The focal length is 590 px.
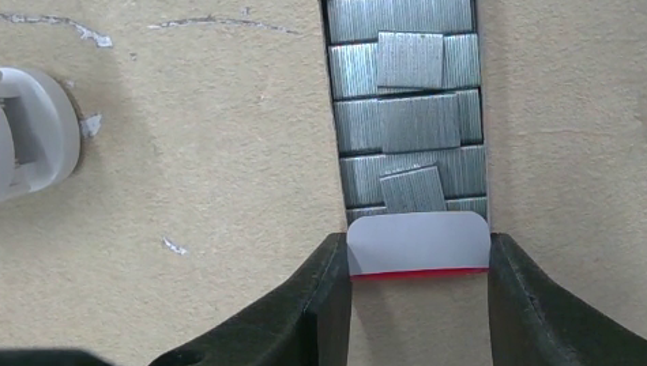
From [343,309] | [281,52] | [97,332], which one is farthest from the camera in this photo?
[97,332]

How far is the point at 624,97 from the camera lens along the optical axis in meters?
0.137

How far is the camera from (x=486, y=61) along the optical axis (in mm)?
140

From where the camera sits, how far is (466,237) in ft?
0.442

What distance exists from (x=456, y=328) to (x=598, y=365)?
0.092 metres

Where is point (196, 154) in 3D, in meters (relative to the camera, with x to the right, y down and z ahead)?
(-0.031, -0.007, 0.156)

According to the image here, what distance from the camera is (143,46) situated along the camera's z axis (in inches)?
6.01

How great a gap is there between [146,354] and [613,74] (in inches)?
5.62

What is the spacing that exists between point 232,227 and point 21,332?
2.56 inches

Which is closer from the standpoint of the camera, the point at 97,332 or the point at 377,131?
the point at 377,131

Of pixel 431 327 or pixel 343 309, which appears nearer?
pixel 343 309

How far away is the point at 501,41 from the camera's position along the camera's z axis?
0.139m

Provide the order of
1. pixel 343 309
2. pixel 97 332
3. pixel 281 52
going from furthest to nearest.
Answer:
pixel 97 332
pixel 281 52
pixel 343 309

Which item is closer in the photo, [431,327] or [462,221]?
[462,221]

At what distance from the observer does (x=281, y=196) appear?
15.5 cm

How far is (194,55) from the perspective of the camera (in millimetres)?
151

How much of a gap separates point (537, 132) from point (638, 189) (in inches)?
1.20

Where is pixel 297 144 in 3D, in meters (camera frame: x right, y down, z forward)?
(-0.006, -0.010, 0.152)

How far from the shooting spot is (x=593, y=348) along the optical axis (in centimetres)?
7.2

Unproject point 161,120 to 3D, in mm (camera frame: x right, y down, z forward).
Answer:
(-39, -16, 156)

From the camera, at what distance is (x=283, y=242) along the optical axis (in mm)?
157

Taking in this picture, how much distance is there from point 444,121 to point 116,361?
11.0cm

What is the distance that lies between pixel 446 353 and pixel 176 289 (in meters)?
0.073
